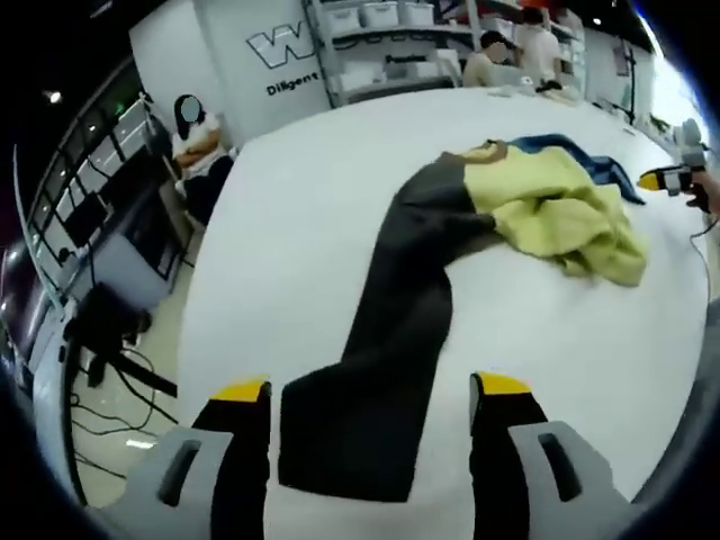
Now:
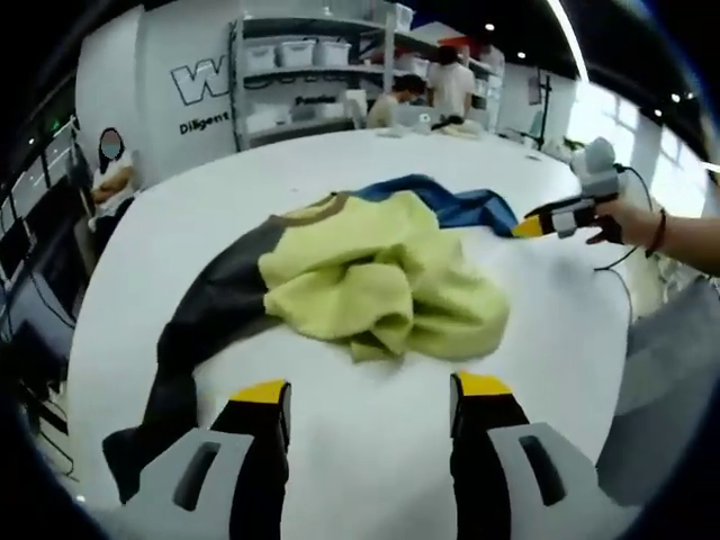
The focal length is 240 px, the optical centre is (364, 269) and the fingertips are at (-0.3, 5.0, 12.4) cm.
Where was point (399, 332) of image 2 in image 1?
[606, 250]
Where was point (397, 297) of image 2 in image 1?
[601, 222]
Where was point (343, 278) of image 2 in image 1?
[539, 210]
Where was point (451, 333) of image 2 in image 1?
[622, 261]
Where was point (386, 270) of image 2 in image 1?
[580, 203]
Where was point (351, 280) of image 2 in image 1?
[550, 211]
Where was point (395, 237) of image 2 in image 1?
[571, 181]
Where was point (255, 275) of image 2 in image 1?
[464, 199]
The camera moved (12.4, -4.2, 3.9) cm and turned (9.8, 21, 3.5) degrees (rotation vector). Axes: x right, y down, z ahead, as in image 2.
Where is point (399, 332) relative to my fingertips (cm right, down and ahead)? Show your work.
In image 1: (606, 250)
Lens distortion: too large to triangulate
Depth by eye ≈ 16.3 cm
Right of the camera = (x - centre x) * depth / focal length = (399 - 364) * 16.3 / 240 = 2.4 cm
Down from the camera = (y - centre y) * depth / focal length = (332 - 269) * 16.3 / 240 = 4.3 cm
From the fingertips = (right, down, depth) - fingertips = (2.4, 4.3, 16.3) - (-0.3, 5.0, 12.4) = (2.7, -0.7, 3.9) cm
Between the fingers? no
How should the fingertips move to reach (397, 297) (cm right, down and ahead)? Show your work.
In image 1: (601, 222)
Lens distortion: too large to triangulate
Depth by eye ≈ 16.7 cm
Right of the camera = (x - centre x) * depth / focal length = (397 - 364) * 16.7 / 240 = 2.3 cm
Down from the camera = (y - centre y) * depth / focal length = (297 - 269) * 16.7 / 240 = 1.9 cm
From the fingertips = (right, down, depth) - fingertips = (2.3, 1.9, 16.7) - (-0.3, 5.0, 12.4) = (2.6, -3.1, 4.3) cm
Between the fingers? no
